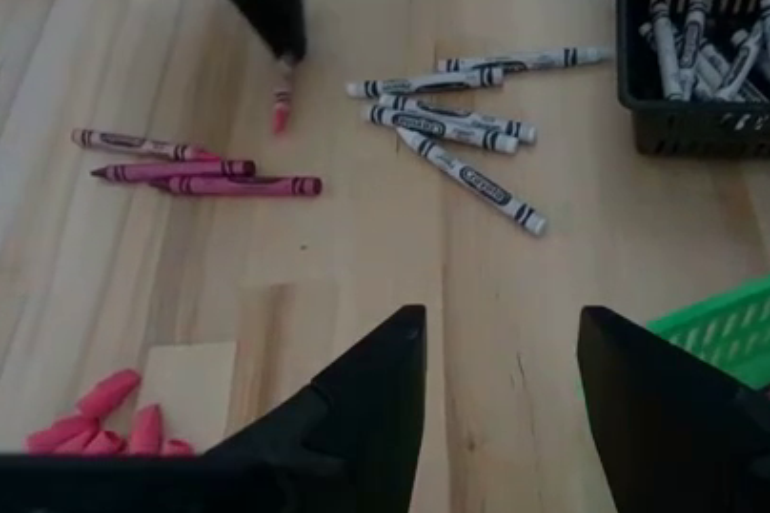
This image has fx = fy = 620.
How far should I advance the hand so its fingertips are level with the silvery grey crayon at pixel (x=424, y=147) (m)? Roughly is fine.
Counting only the direction the gripper points, the silvery grey crayon at pixel (x=424, y=147) is ahead of the jaw tips by 0.20 m.
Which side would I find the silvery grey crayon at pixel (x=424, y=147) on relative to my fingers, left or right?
Aligning the TCP with the silvery grey crayon at pixel (x=424, y=147) requires a shift to the left.
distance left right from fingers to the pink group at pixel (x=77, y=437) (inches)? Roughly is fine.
Centering the tool tip on the pink group at pixel (x=77, y=437) calls for a sideways translation of 6 in to the left.
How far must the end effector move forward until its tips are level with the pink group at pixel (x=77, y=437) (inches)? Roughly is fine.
The forward offset of the pink group at pixel (x=77, y=437) from the gripper's fingertips along the tool axis is 4 in.
